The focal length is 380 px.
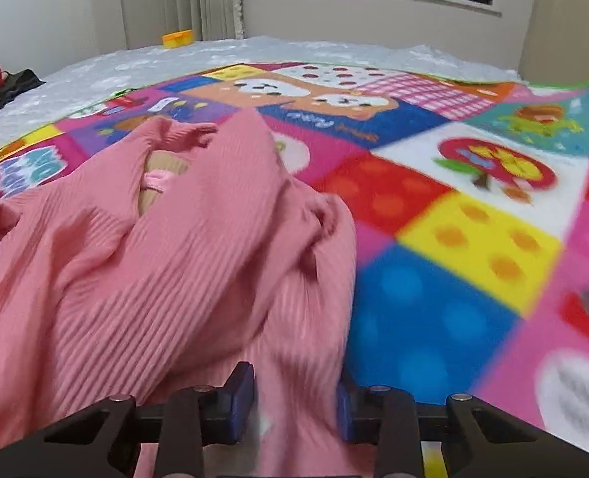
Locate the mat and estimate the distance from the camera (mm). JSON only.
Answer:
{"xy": [460, 256], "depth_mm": 214}

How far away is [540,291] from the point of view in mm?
186

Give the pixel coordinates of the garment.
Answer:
(108, 271)

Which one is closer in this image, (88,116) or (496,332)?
(496,332)

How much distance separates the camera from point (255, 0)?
78.39 inches

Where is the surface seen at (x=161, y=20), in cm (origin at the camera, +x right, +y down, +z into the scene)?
(-82.3, -142.3, 199.4)

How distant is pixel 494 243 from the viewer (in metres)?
0.223

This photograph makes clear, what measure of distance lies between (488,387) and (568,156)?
1.126 ft

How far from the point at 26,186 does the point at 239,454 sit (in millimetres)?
380

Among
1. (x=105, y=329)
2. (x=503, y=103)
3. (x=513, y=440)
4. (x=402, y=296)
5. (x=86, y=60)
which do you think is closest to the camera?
(x=513, y=440)

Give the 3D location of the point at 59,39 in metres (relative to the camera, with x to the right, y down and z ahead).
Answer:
(-1.159, -1.055, 1.424)

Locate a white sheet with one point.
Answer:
(284,52)

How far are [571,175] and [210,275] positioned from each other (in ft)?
1.225

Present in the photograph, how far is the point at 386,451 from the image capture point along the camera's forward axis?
0.063 meters

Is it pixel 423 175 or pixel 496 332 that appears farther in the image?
pixel 423 175

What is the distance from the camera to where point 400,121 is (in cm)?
42.0

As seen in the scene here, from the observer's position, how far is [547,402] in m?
0.129

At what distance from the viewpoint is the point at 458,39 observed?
167.6 centimetres

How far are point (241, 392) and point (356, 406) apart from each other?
0.111ft

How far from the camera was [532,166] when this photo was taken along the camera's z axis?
32.8 centimetres
